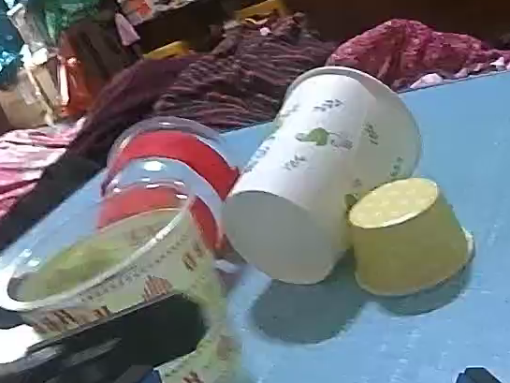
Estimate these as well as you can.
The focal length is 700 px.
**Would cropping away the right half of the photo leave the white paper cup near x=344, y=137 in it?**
no

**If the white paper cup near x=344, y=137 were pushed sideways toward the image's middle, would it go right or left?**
left

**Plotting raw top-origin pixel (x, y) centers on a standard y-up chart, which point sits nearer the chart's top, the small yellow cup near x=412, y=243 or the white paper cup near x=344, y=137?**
the small yellow cup

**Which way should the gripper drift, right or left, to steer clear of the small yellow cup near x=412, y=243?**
left

